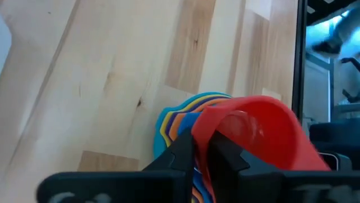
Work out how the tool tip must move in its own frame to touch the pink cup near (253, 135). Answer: right by 38 mm, down by 6 mm and forward by 10 mm
